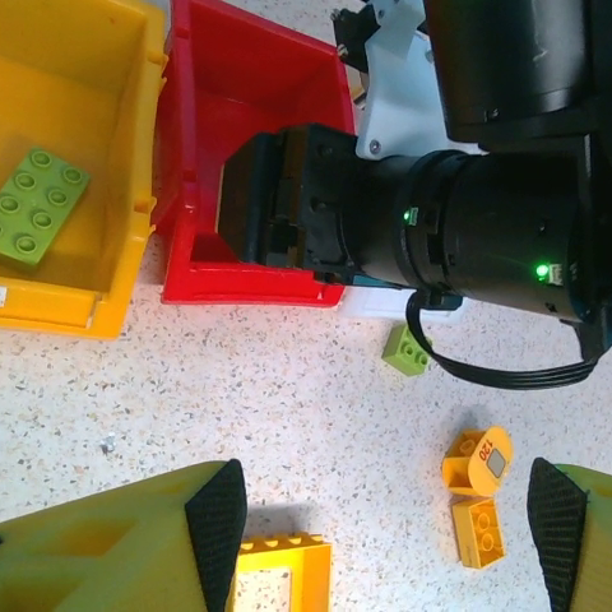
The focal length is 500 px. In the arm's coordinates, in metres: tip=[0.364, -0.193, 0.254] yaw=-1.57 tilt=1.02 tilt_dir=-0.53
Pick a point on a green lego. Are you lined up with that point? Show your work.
Green lego: at (28, 205)
Going straight down, the gripper lands at: (113, 484)
Offset right in the picture: about -0.071 m
Offset up in the picture: about 0.139 m
Picture right, in the arm's axes = (cos(yaw), sin(yaw)) = (cos(-1.57), sin(-1.57)) = (0.001, -1.000)
Picture up, in the arm's axes = (-sin(yaw), cos(yaw)) = (1.000, 0.001)
Move = offset right * picture right + offset up * picture up = -0.071 * (0.001, -1.000) + 0.139 * (1.000, 0.001) = (0.139, 0.071) m
New position = tip + move = (0.364, -0.193) + (0.139, 0.071) = (0.503, -0.122) m
Length of the move = sqrt(0.139^2 + 0.071^2) = 0.156 m
Lined up (within 0.02 m)? 0.156 >= 0.02, so no
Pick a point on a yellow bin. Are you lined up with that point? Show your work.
Yellow bin: at (37, 307)
Going straight down, the gripper lands at: (113, 484)
Offset right in the picture: about -0.056 m
Offset up in the picture: about 0.080 m
Picture right, in the arm's axes = (cos(yaw), sin(yaw)) = (cos(-1.57), sin(-1.57)) = (0.001, -1.000)
Picture up, in the arm's axes = (-sin(yaw), cos(yaw)) = (1.000, 0.001)
Move = offset right * picture right + offset up * picture up = -0.056 * (0.001, -1.000) + 0.080 * (1.000, 0.001) = (0.080, 0.056) m
New position = tip + move = (0.364, -0.193) + (0.080, 0.056) = (0.444, -0.137) m
Length of the move = sqrt(0.080^2 + 0.056^2) = 0.098 m
Lined up (within 0.02 m)? 0.098 >= 0.02, so no
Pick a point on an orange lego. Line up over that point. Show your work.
Orange lego: at (480, 460)
Going straight down, the gripper lands at: (113, 484)
Offset right in the picture: about 0.261 m
Offset up in the picture: about 0.022 m
Picture right, in the arm's axes = (cos(yaw), sin(yaw)) = (cos(-1.57), sin(-1.57)) = (0.001, -1.000)
Picture up, in the arm's axes = (-sin(yaw), cos(yaw)) = (1.000, 0.001)
Move = offset right * picture right + offset up * picture up = 0.261 * (0.001, -1.000) + 0.022 * (1.000, 0.001) = (0.022, -0.261) m
New position = tip + move = (0.364, -0.193) + (0.022, -0.261) = (0.386, -0.454) m
Length of the move = sqrt(0.022^2 + (-0.261)^2) = 0.262 m
Lined up to begin with (within 0.02 m)? 0.262 >= 0.02, so no
